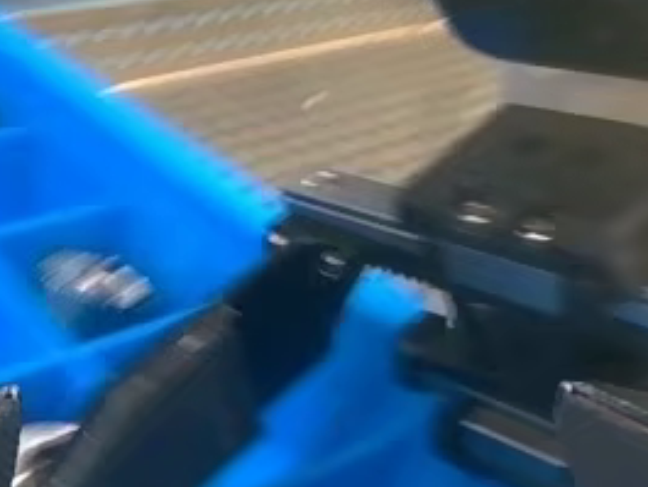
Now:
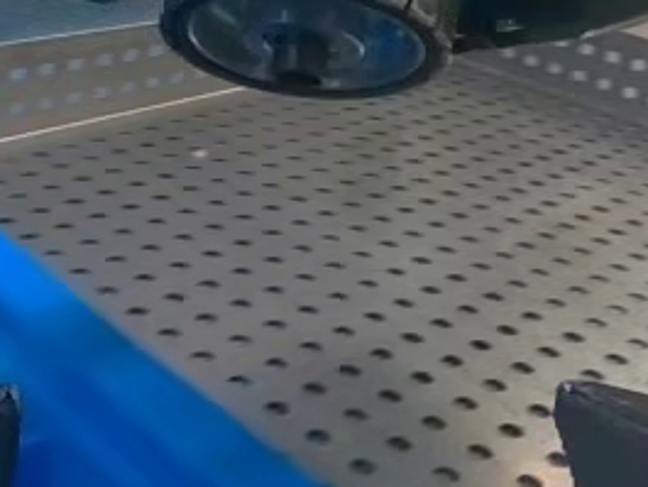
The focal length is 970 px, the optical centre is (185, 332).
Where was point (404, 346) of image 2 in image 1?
hidden
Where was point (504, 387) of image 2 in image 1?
hidden
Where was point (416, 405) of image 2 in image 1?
hidden
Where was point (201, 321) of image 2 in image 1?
hidden
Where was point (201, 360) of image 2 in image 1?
hidden
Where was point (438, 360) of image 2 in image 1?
hidden
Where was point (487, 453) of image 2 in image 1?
hidden
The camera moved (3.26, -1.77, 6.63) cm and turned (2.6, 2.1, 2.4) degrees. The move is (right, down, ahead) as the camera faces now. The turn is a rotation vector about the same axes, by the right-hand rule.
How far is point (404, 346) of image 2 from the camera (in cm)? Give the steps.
Match in image 1: hidden, so can't triangulate
Estimated depth ≈ 29.3 cm
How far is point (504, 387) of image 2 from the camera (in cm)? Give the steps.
Match in image 1: hidden, so can't triangulate
Estimated depth ≈ 27.8 cm
